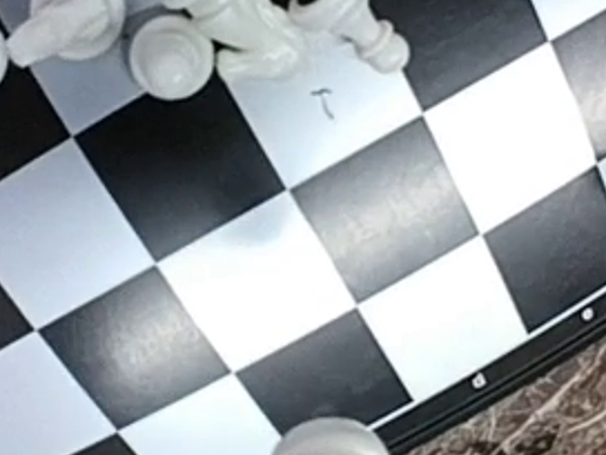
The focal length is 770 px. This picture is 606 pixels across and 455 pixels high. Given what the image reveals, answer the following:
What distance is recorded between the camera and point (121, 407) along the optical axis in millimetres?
169

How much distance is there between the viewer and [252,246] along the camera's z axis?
0.159 metres

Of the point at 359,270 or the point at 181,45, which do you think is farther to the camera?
the point at 359,270

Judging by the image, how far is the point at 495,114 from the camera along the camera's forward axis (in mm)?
156

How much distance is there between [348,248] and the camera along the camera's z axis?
0.162 m

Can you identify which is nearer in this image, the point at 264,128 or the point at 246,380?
the point at 264,128

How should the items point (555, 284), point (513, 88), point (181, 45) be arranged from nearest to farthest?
point (181, 45), point (513, 88), point (555, 284)

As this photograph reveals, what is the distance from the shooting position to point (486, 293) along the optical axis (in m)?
0.172

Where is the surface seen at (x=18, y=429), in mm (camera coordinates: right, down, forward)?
(-67, 48, 169)

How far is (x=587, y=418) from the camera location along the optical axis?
21.5cm

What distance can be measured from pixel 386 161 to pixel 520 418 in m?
0.098

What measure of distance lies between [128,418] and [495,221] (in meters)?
0.094

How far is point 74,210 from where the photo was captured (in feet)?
0.494

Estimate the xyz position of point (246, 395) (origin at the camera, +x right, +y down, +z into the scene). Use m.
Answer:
(-0.013, 0.039, 0.173)

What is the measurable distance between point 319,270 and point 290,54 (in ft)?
0.158

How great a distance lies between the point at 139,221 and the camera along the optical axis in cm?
15.3

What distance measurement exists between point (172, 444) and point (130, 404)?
15 millimetres

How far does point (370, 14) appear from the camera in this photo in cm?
13.6

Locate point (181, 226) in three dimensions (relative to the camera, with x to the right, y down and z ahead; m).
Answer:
(-0.025, 0.000, 0.155)

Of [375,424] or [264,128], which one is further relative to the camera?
[375,424]

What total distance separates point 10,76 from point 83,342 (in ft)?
0.194

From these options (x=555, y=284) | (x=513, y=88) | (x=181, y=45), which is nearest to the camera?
(x=181, y=45)
